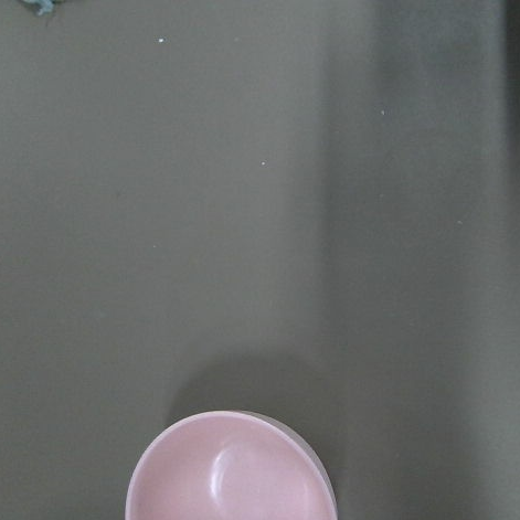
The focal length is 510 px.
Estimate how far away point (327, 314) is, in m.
0.35
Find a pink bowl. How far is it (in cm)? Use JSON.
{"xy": [221, 469], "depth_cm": 35.3}
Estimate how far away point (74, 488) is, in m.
0.39
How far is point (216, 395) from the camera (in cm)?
36.8
